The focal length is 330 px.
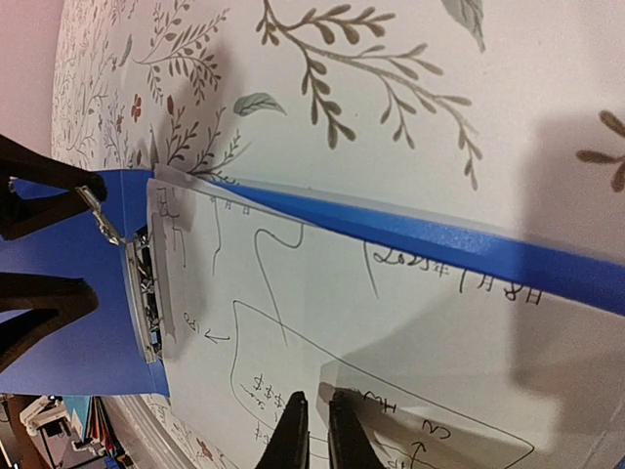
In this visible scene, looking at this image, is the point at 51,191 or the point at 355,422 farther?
the point at 51,191

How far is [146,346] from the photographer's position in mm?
163

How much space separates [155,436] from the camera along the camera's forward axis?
0.977 ft

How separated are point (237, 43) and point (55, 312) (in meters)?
0.118

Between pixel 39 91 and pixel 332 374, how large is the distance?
0.756 m

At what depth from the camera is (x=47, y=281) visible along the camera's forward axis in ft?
0.291

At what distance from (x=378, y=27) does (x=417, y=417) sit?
97mm

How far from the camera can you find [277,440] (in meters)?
0.066

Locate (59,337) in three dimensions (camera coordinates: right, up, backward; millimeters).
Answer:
(-161, -66, -161)

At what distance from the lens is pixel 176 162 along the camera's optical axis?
0.448ft

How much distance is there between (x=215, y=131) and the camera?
4.47 inches

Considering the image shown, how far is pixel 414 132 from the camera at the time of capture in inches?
2.63

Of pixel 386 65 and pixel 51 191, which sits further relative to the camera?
pixel 51 191

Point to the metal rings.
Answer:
(145,294)

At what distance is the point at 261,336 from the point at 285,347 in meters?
0.012

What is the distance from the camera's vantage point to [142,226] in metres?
0.161

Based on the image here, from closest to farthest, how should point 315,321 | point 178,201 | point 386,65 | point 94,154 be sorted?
point 386,65 < point 315,321 < point 178,201 < point 94,154

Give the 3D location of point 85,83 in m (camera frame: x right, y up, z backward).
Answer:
(-0.228, 0.149, -0.255)
